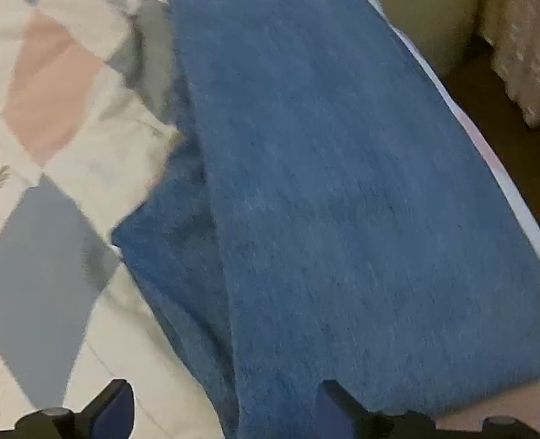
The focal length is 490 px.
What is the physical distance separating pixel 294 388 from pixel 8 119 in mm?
410

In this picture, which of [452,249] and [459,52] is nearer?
[452,249]

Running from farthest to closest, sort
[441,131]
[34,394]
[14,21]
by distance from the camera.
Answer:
[14,21], [441,131], [34,394]

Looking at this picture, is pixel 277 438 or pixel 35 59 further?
pixel 35 59

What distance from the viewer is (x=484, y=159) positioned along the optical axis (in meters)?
0.352

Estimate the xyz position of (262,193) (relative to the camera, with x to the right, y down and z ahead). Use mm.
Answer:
(-5, -17, 326)

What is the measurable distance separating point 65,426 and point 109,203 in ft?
0.999

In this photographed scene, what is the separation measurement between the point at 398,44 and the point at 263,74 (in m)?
0.124

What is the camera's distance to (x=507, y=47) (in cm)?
99.4

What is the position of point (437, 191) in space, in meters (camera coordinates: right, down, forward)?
(0.114, -0.021, 0.324)

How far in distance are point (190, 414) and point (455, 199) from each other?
0.221 m

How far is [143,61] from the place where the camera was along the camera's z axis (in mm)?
478

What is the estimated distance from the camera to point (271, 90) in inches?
14.85

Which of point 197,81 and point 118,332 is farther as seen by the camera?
point 197,81

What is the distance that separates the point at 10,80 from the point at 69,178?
7.35 inches

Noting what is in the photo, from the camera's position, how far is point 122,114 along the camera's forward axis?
44.0cm

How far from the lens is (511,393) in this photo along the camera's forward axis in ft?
0.845

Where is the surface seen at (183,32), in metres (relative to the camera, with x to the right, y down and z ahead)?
(-0.073, -0.167, 0.411)

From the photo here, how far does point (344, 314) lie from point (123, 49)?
36.3cm

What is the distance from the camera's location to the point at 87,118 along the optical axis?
44.5 cm

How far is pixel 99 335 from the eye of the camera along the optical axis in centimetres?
31.3

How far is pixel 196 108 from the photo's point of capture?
0.371 meters

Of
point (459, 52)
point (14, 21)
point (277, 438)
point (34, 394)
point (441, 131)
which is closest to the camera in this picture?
point (277, 438)
